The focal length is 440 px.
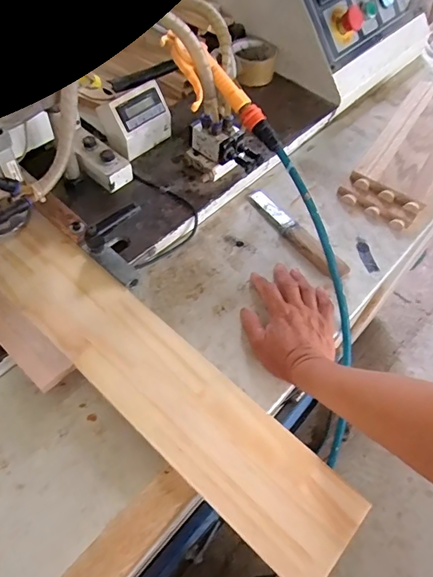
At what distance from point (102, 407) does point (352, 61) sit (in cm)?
70.0

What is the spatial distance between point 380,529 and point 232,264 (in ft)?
3.09

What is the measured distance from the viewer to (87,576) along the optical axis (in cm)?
36.3

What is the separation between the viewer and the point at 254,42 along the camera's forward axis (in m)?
0.77

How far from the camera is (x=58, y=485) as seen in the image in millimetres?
428

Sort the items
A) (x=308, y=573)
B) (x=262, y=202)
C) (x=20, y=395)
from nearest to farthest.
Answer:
(x=308, y=573), (x=20, y=395), (x=262, y=202)

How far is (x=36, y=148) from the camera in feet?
1.91

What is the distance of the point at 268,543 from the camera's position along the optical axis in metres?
0.38

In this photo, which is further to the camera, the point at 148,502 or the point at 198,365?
the point at 198,365

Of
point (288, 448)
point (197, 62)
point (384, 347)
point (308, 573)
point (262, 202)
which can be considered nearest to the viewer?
point (308, 573)

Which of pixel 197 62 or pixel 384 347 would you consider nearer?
pixel 197 62

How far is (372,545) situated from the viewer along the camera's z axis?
1.13 metres

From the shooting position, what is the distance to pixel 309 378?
44.9 cm

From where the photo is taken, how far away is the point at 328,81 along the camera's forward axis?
738 mm

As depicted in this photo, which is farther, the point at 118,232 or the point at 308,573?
the point at 118,232

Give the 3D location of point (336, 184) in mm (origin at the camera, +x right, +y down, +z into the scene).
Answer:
(185, -160, 673)

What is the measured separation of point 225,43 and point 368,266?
34.9 cm

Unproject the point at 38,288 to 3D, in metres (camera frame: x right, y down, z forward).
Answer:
(-0.205, 0.000, 0.500)

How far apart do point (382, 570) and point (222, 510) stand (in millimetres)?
975

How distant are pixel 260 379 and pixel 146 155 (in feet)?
1.22

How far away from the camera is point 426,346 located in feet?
4.75

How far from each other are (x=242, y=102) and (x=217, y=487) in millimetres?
442

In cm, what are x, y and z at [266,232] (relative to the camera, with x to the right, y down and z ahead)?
(7.1, -7.9, 61.9)
